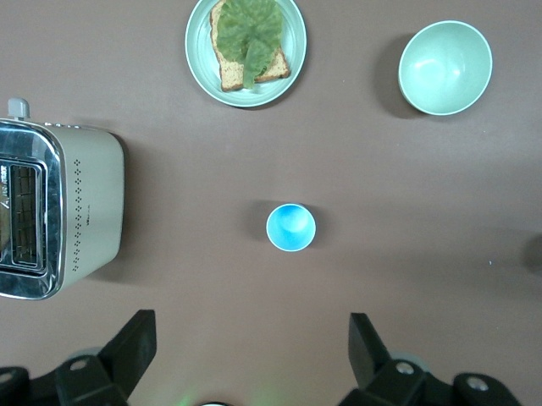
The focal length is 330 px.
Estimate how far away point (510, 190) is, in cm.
56.4
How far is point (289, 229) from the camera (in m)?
0.598
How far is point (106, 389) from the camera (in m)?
0.087
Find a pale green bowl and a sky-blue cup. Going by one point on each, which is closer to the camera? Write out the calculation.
Pale green bowl: at (445, 68), depth ≈ 52.7 cm
Sky-blue cup: at (290, 227), depth ≈ 59.7 cm
Depths: 52.7 < 59.7
Answer: pale green bowl
